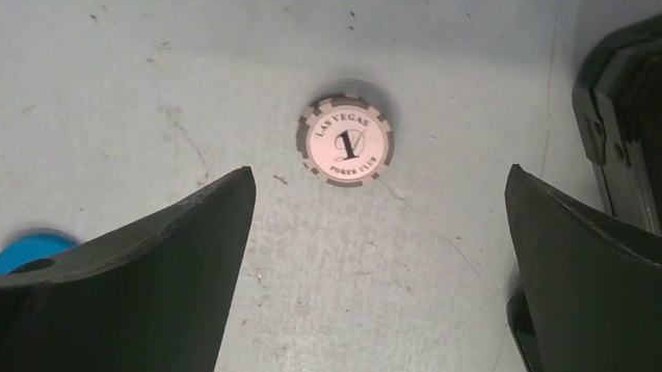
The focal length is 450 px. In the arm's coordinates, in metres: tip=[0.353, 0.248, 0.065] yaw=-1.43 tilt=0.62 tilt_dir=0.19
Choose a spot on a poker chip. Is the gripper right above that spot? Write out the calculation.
Poker chip: at (344, 130)
Spot straight below the gripper: (382, 141)
Gap right in the picture ≈ -0.016 m
Gap up in the picture ≈ 0.004 m
Picture right, in the arm's axes = (cos(yaw), sin(yaw)) = (cos(-1.43), sin(-1.43)) = (0.140, -0.990)
Picture up, in the arm's axes = (-sin(yaw), cos(yaw)) = (0.990, 0.140)
Move = gap right × picture right + gap up × picture up = -0.016 × (0.140, -0.990) + 0.004 × (0.990, 0.140) = (0.002, 0.016) m
Goal = tip + move = (0.353, 0.248) + (0.002, 0.016) = (0.355, 0.264) m
Length of the move = √(0.002² + 0.016²) = 0.016 m
Lined up (within 0.02 m)? 0.016 < 0.02, so yes
